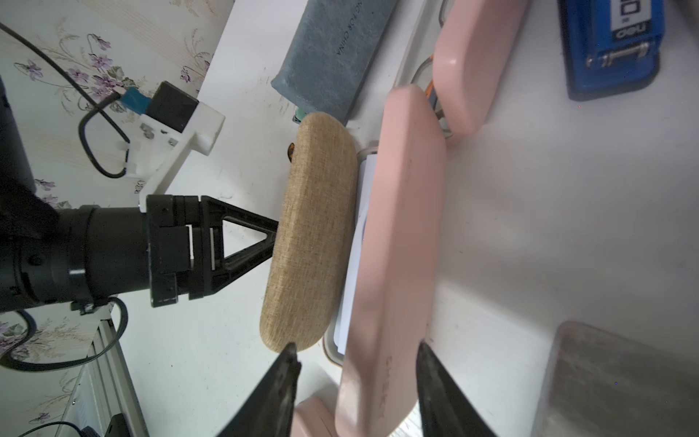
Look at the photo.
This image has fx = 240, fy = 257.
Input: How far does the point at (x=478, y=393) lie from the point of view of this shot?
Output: 14.5 centimeters
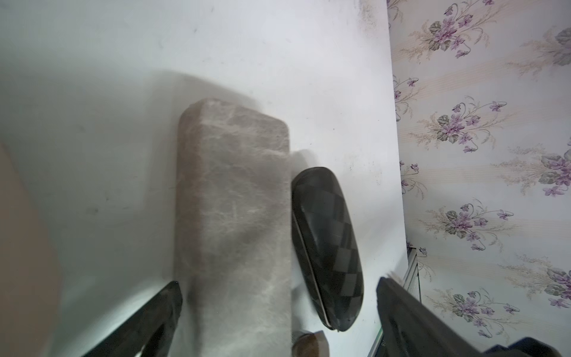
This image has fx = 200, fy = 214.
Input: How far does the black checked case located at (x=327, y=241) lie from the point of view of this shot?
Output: 17.0 centimeters
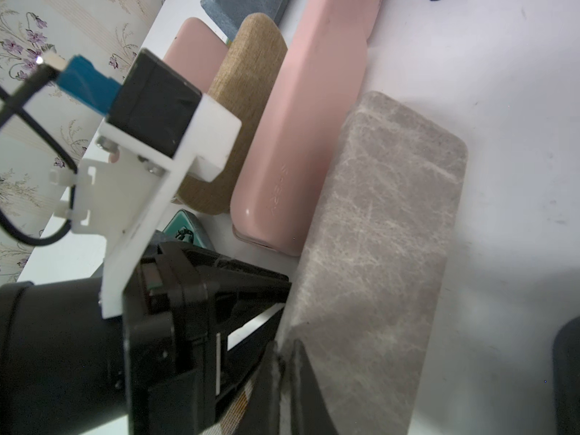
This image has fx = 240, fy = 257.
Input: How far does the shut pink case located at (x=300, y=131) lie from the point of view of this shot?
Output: 14.7 centimeters
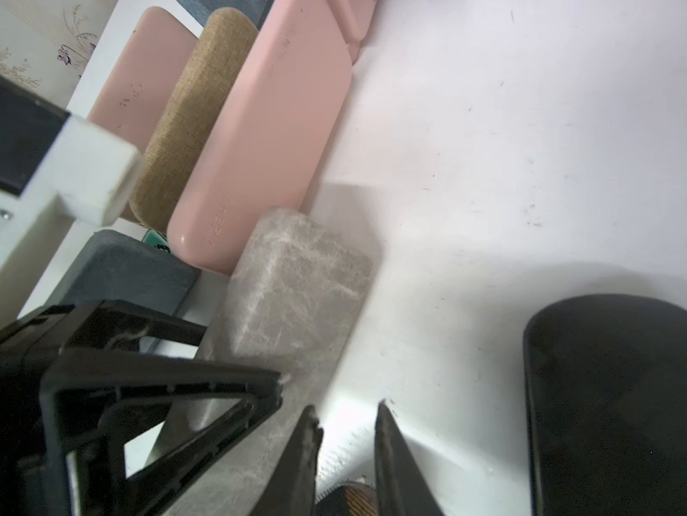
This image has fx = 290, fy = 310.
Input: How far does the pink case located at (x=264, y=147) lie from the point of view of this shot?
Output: 16.9 centimeters
